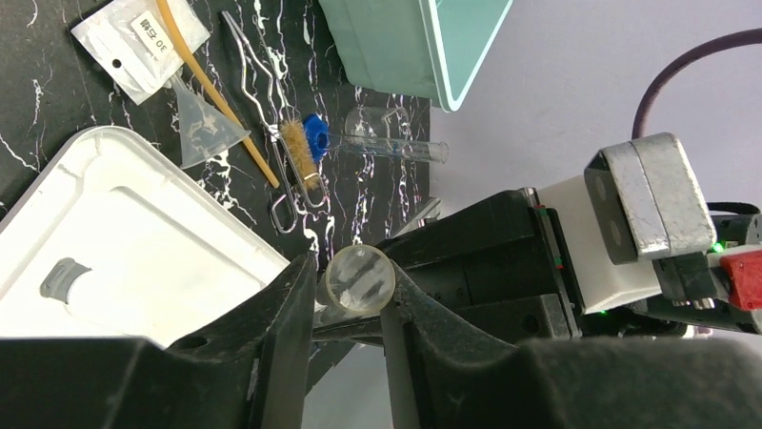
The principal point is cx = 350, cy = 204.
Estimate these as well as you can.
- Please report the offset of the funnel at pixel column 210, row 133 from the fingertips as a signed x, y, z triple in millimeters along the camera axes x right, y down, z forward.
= (-116, -77, 200)
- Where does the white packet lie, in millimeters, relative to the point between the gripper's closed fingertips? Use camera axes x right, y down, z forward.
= (-153, -133, 127)
